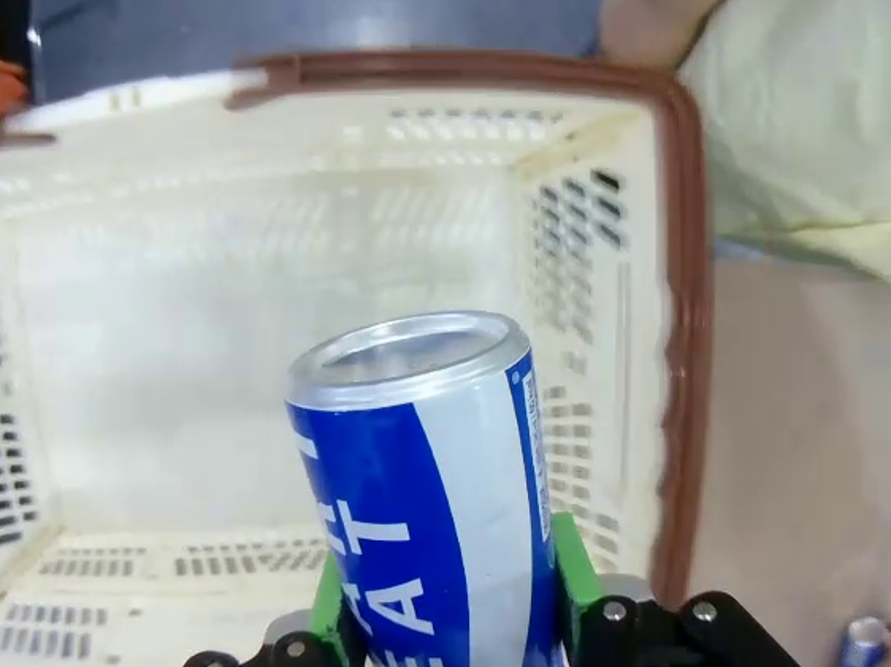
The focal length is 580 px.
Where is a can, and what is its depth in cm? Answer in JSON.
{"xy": [412, 409], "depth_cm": 9.5}
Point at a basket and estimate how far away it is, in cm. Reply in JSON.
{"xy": [145, 243], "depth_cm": 31.9}
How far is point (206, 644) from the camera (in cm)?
26.3
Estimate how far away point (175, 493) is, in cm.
35.8
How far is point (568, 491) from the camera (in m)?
0.310
